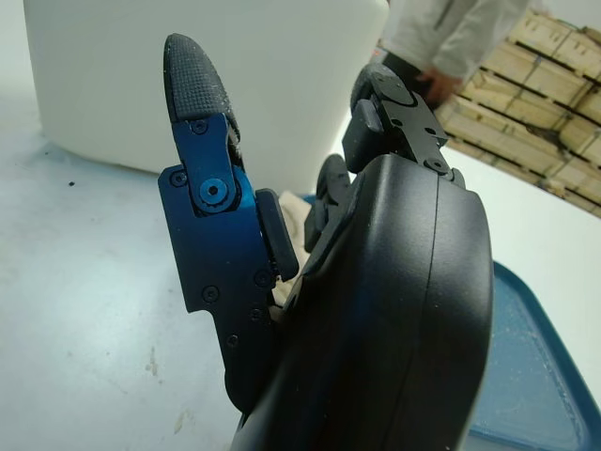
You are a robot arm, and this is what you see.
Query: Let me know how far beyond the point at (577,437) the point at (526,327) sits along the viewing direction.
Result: It's 7.5 cm farther away.
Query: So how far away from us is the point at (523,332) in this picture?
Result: About 27.7 cm from the camera.
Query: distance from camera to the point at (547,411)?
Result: It's 21.9 cm away.
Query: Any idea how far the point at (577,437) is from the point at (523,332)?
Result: The distance is about 9.2 cm.
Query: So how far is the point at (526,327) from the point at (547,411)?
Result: Around 8.5 cm, point to point.
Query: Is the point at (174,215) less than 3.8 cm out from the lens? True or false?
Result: false
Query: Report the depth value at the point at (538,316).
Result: The depth is 29.4 cm.
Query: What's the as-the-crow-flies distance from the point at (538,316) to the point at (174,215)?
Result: ~38.3 cm
